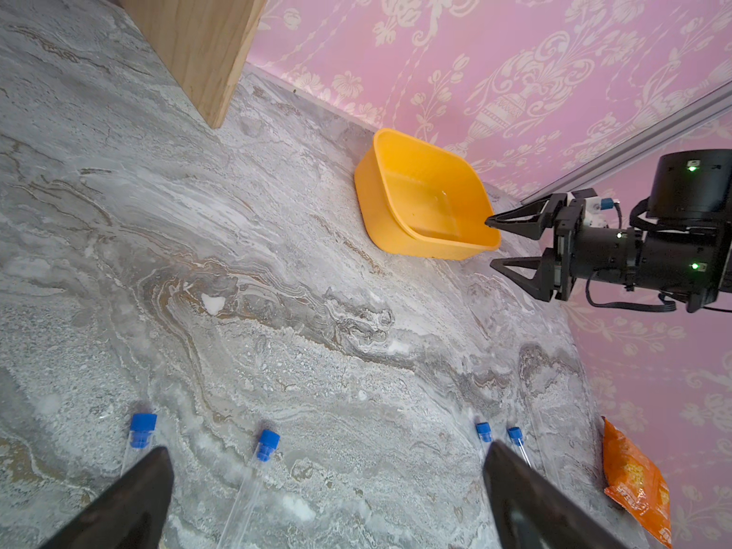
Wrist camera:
1. how far to the blue cap at (483, 428) from the fingertips
In centimetres, please. Number only.
39
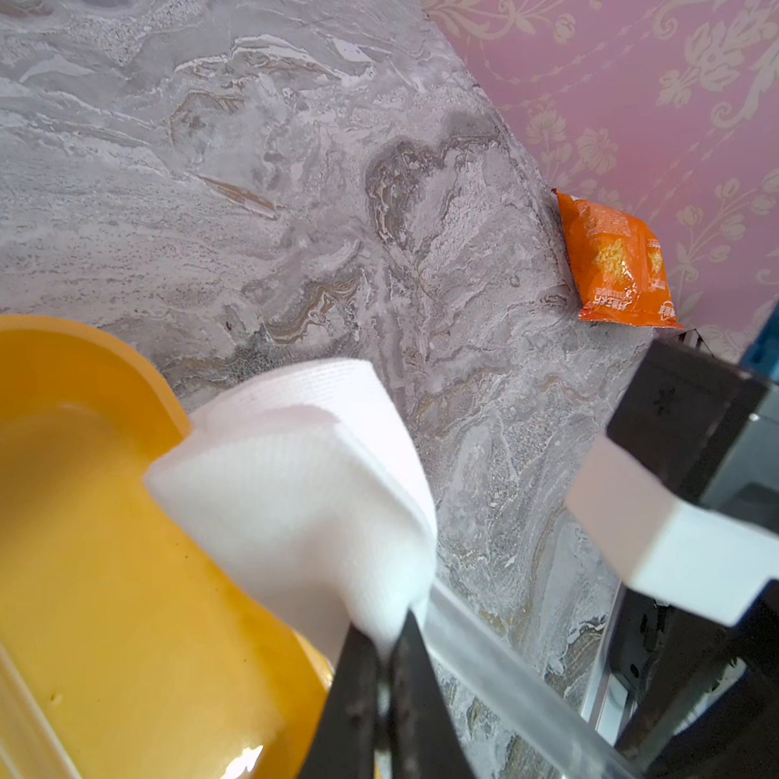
2. how far to the yellow tray at (6, 423) from the fingertips
In centimetres, please. Number only.
19
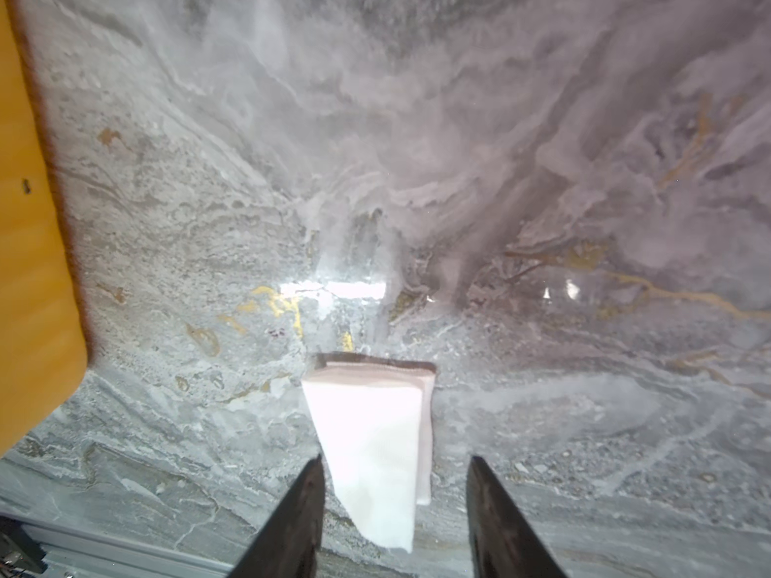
3. how far to the yellow tub at (1, 342) from the fingertips
In centimetres, please. Number only.
14
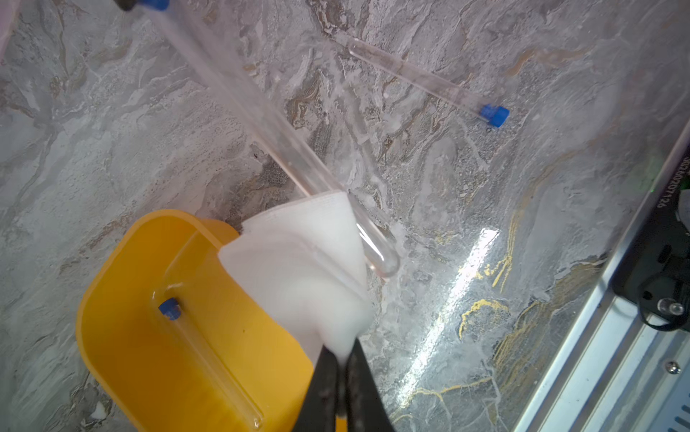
4. how far to the test tube at (475, 104) from the fingertips
In centimetres, please. Number only.
23
